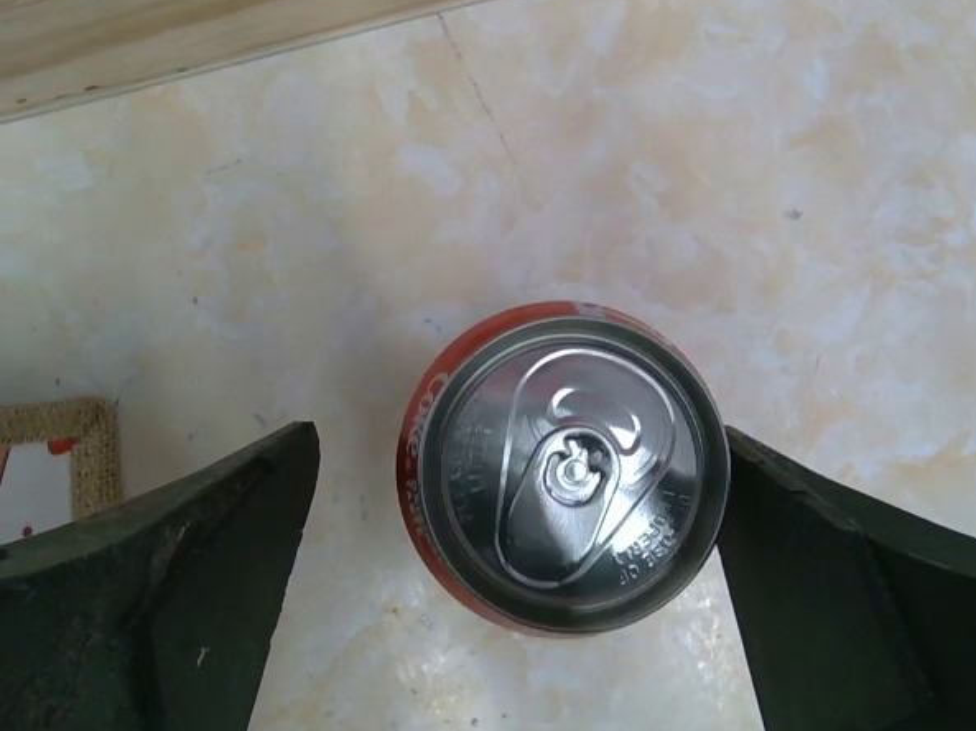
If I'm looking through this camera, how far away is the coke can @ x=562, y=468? 4.3 inches.
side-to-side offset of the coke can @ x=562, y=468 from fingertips Right 0.4 inches.
